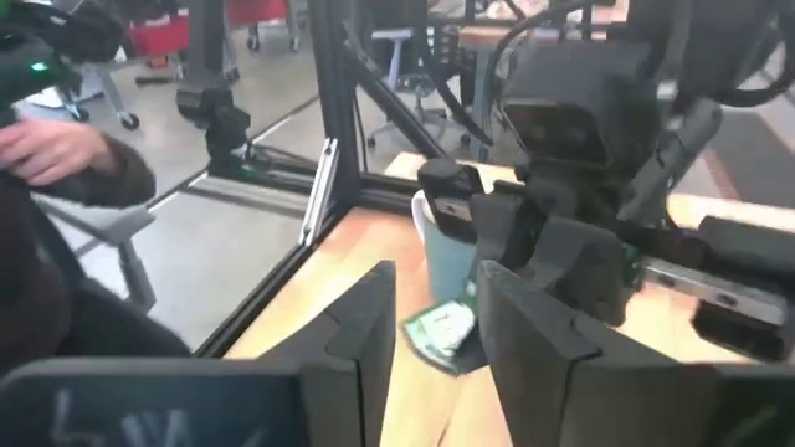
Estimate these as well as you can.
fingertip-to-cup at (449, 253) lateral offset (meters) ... right 0.041
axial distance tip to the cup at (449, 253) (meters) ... 0.268
